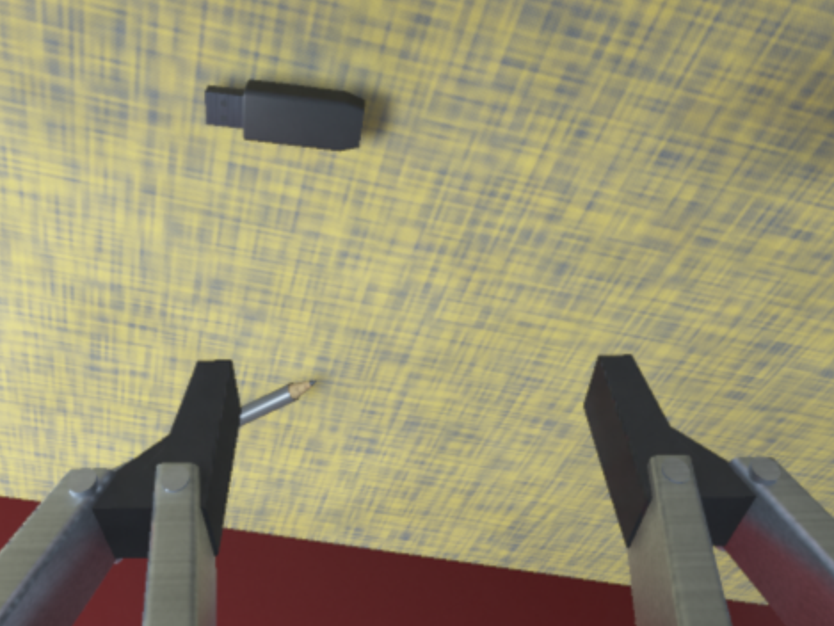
Q: From the tips of the fingers, how far is it to the plug in mm? A rough figure will do.
A: 103 mm
Q: By how much, and which way, is pixel (212, 198) off to the side of the gripper in mm? A rough figure will do.
A: left: 64 mm
Q: What depth would a depth sensor at the camera report for pixel (553, 413) in mm? A rough figure will do.
A: 323 mm
Q: How far is pixel (212, 198) in front of your fingers, counting only the gripper's forward direction in mm? A rough figure will do.
A: 108 mm
Q: In which direction and by how much should the end effector translate sideways to align with pixel (553, 413) in mm? A rough figure will do.
A: right: 74 mm
